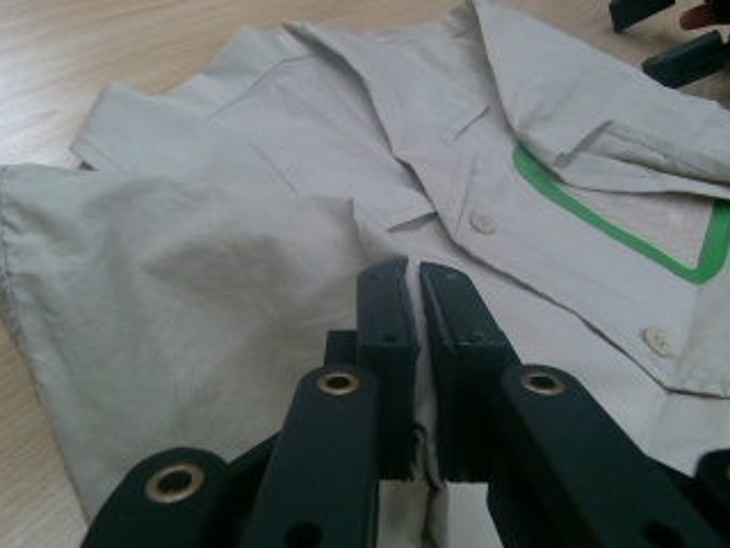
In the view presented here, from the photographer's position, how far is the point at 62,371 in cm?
11.2

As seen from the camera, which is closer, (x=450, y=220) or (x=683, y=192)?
(x=450, y=220)

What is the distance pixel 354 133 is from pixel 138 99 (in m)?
0.09

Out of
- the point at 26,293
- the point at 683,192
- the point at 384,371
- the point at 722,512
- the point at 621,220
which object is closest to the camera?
the point at 722,512

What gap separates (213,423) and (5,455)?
0.182 ft

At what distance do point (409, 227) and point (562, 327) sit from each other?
0.215 ft

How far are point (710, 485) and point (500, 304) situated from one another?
4.67 inches

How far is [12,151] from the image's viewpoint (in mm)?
187

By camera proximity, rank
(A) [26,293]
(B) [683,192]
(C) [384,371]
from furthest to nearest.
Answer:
(B) [683,192] → (A) [26,293] → (C) [384,371]

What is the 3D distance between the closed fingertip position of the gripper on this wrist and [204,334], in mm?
53

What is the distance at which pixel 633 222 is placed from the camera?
22.2 cm

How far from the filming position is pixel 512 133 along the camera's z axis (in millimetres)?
239

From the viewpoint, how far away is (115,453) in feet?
0.35

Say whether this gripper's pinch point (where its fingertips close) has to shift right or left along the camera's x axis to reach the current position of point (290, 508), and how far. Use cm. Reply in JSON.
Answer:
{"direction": "left", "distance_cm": 1.7}

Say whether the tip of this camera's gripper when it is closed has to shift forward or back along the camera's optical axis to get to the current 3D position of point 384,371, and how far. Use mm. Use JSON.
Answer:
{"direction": "back", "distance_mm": 36}

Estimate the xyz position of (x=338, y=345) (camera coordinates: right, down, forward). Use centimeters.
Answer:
(-0.5, 1.3, 8.9)

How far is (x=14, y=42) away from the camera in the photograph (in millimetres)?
229

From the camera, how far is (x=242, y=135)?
196 mm

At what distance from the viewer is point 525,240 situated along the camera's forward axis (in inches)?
7.76

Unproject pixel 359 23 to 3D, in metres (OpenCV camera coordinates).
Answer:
(-0.003, -0.151, 0.298)

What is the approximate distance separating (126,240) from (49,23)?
0.611 ft

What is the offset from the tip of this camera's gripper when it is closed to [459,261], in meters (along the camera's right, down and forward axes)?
(0.026, -0.012, 0.070)

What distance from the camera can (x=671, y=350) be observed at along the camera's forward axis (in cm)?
17.5

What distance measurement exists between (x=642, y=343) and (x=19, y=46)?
0.29 m

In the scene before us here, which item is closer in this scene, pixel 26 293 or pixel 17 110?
pixel 26 293

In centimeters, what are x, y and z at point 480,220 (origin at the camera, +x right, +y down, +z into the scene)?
(4.6, -2.1, 19.7)

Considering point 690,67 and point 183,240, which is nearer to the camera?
point 183,240
